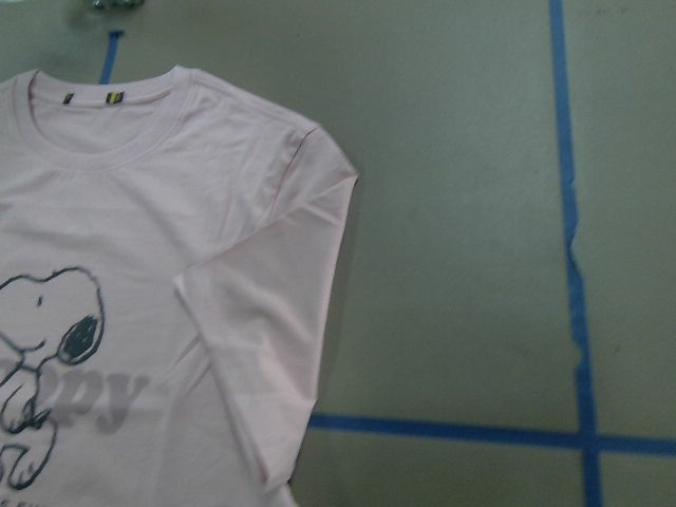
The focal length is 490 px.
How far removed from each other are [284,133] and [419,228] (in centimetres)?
14.0

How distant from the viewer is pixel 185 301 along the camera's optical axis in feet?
1.23

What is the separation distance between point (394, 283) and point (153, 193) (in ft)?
0.71

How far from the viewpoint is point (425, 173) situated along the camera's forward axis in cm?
37.1

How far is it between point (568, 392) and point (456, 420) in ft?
0.24

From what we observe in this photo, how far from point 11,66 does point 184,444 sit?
0.42 meters

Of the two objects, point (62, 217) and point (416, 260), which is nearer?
point (416, 260)

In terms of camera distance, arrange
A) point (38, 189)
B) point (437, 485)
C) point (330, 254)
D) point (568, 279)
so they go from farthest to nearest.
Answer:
point (38, 189) → point (330, 254) → point (568, 279) → point (437, 485)

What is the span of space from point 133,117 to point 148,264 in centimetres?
14.4

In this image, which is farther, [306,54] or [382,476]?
[306,54]

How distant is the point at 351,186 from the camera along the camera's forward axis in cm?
37.8

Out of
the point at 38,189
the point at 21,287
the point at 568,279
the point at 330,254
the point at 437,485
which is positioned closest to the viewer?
the point at 437,485

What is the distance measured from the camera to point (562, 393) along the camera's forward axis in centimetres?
30.7

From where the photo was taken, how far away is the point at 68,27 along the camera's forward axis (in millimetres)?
493

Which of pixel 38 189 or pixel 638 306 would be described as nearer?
pixel 638 306

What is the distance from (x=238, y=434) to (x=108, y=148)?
0.28 m

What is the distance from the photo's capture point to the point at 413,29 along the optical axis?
0.41 meters

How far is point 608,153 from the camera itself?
1.143 feet

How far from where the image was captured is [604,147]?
35.1 cm

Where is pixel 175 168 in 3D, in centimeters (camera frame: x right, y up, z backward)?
(-13.9, 7.1, -41.6)

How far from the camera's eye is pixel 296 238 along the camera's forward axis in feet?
1.23

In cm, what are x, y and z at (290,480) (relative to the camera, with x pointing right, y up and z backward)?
(-3.2, -15.0, -32.2)

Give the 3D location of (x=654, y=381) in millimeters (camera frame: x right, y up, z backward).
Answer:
(193, -80, -299)
